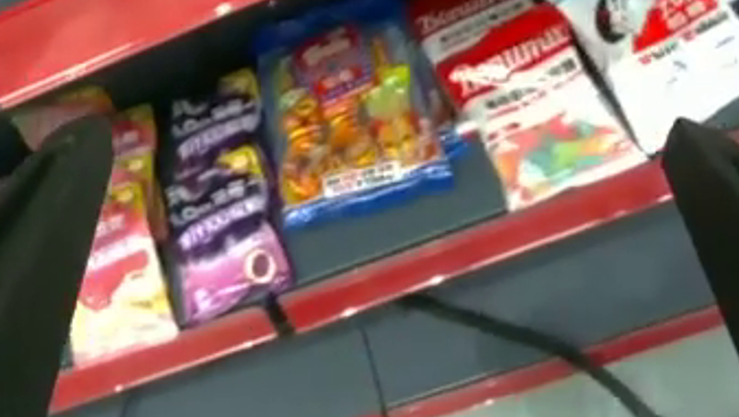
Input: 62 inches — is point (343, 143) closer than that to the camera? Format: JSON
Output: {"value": true}
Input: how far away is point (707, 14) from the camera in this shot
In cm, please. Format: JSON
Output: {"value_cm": 64.2}
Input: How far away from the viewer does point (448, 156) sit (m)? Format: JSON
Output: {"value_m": 0.676}
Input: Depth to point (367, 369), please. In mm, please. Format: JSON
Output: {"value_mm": 1022}
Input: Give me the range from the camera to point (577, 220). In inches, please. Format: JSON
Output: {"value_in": 26.0}
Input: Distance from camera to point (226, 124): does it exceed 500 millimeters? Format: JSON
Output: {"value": true}
